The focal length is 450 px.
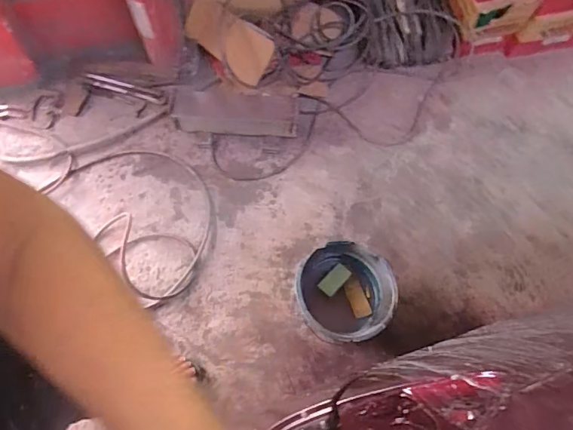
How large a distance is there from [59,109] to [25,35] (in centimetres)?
24.0

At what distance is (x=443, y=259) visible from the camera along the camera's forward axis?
1424 millimetres

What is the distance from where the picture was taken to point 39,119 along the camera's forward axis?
1.476m

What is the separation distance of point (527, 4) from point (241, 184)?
1009 millimetres

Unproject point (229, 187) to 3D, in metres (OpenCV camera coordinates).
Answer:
(-0.189, -0.092, 1.498)

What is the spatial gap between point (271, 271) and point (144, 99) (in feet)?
2.420

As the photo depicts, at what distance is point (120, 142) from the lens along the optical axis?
4.943 feet

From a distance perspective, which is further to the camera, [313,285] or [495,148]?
[495,148]

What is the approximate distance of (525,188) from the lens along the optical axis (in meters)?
1.480

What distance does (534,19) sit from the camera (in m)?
1.363

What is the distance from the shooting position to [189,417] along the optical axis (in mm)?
278

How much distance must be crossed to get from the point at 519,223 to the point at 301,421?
1.193 meters

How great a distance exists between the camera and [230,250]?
4.705 feet

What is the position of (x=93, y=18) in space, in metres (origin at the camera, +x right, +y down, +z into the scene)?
(-0.581, -0.590, 1.353)

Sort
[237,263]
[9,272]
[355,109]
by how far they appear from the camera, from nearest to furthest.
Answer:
[9,272], [237,263], [355,109]

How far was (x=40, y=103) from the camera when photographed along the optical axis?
4.843 feet

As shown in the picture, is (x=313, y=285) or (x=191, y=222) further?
(x=191, y=222)

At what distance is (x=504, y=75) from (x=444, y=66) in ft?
0.668

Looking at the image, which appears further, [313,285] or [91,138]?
[91,138]

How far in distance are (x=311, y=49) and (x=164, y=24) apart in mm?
496

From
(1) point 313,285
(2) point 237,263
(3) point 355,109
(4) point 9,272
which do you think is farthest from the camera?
(3) point 355,109

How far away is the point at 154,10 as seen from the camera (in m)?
1.341

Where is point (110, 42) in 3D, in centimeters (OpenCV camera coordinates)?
(-56.7, -55.5, 145.2)
